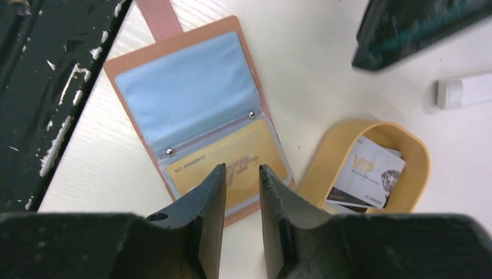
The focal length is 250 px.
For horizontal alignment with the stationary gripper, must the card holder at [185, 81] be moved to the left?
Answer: no
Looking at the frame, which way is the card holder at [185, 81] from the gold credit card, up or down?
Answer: up
